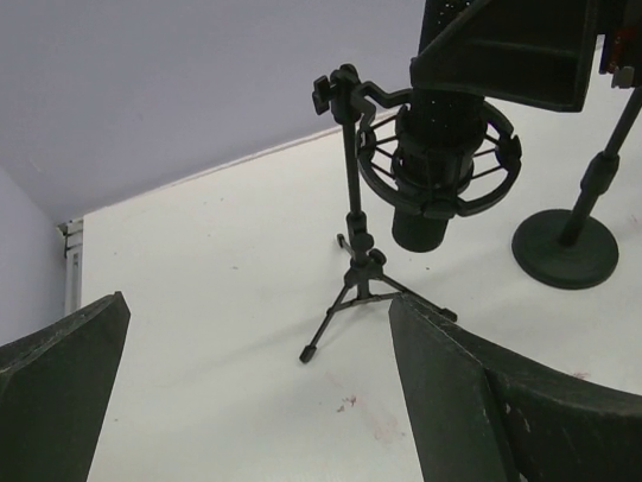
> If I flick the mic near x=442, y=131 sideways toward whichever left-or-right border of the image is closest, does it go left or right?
right
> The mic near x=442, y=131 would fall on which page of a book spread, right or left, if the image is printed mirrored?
left
